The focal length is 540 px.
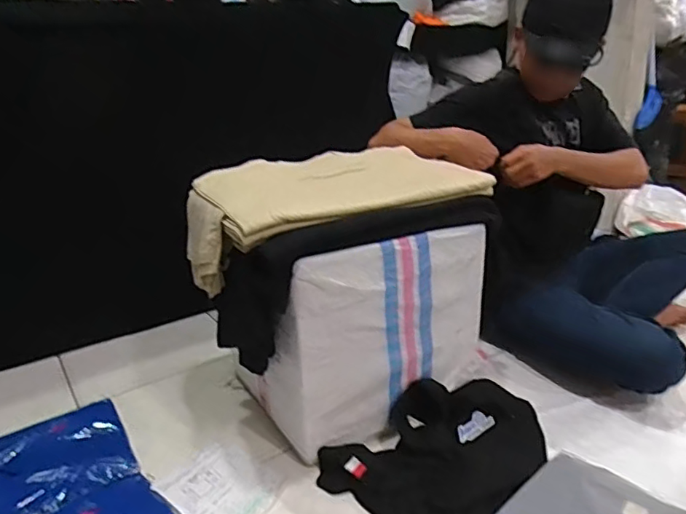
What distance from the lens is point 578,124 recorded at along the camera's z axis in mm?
1254

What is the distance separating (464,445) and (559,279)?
0.579 metres

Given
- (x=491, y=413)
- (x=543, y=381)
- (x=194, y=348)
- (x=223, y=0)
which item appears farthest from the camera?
(x=223, y=0)

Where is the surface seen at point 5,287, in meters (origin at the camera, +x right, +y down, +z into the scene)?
(-0.839, 0.077, 1.343)

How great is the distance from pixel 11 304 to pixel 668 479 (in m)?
1.509

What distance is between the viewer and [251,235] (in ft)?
2.620

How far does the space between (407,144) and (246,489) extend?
755mm

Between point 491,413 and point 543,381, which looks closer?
point 491,413

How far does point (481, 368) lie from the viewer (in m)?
1.090

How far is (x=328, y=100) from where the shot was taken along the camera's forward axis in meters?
1.941

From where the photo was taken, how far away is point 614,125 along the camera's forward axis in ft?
4.311

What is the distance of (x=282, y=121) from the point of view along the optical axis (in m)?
2.056

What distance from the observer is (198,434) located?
1038 millimetres

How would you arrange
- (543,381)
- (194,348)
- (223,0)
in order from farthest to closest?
(223,0)
(194,348)
(543,381)

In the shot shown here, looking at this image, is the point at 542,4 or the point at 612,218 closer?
the point at 542,4

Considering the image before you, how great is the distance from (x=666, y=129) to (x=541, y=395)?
1508 mm

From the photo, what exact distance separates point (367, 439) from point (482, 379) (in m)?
0.257

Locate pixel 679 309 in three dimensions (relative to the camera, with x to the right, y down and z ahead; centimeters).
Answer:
(84.3, 13.2, 135.5)

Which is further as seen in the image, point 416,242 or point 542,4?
point 542,4

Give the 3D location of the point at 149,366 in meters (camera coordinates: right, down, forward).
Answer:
(-0.471, 0.267, 1.316)

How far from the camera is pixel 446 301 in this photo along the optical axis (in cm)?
100.3

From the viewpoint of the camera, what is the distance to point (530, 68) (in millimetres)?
1139

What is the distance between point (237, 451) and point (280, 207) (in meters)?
0.476
